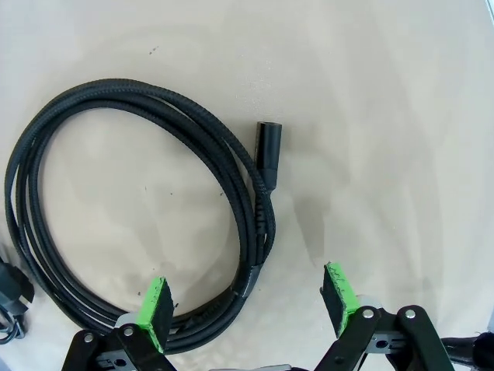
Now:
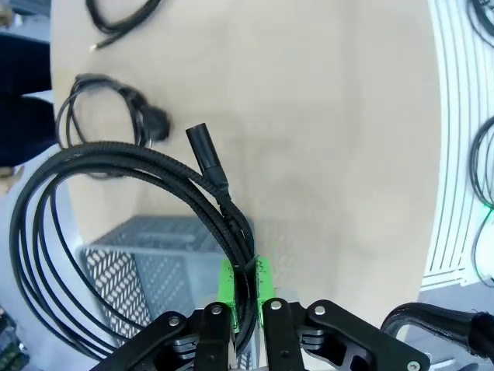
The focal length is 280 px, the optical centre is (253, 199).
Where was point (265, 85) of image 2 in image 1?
[146, 175]
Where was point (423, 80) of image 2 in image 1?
[482, 74]
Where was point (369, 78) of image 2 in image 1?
[385, 93]
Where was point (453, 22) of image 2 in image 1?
out of view
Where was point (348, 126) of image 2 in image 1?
[355, 216]
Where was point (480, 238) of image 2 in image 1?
out of view
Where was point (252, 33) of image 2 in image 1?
[92, 64]
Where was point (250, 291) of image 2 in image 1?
moved
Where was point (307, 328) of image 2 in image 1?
on the gripper
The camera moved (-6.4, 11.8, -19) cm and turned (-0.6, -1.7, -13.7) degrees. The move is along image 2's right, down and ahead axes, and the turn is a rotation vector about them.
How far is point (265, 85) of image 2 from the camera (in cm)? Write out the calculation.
Match in image 1: (146, 175)
Lens distortion: too large to triangulate
Estimated depth ≈ 33.7 cm
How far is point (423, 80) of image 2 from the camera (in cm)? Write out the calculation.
Match in image 1: (482, 74)
Lens distortion: too large to triangulate
Estimated depth ≈ 31.1 cm
